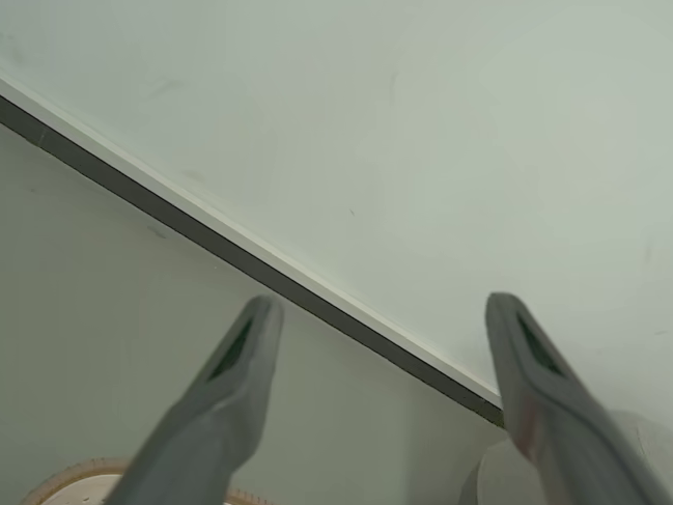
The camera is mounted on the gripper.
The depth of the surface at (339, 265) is 776 millimetres.
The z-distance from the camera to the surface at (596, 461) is 63 millimetres.
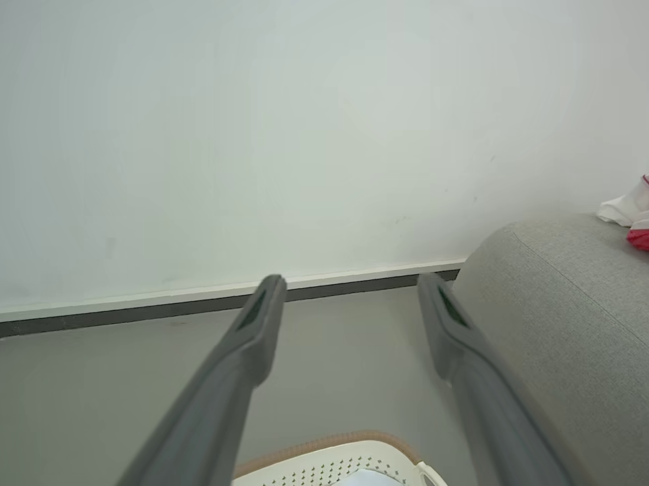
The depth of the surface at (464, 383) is 70 millimetres.
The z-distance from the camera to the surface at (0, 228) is 543 millimetres.
